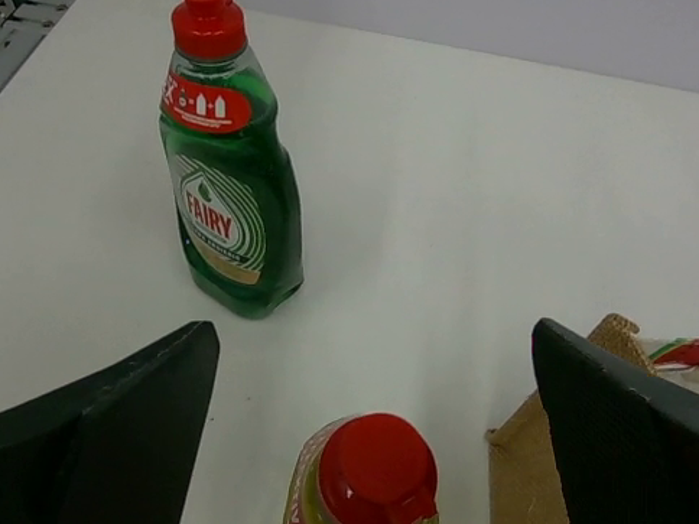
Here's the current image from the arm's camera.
The red cap at (364, 508) is at a depth of 4.9 inches.
The camera sees the dark green bottle at (227, 189) at a depth of 11.3 inches.
Seen from the camera, pixel (578, 511) lies at a depth of 4.5 inches.
The range from the camera to pixel (172, 429) is 4.7 inches.
From the red cap at (364, 508) to the dark green bottle at (227, 189) it is 7.7 inches.
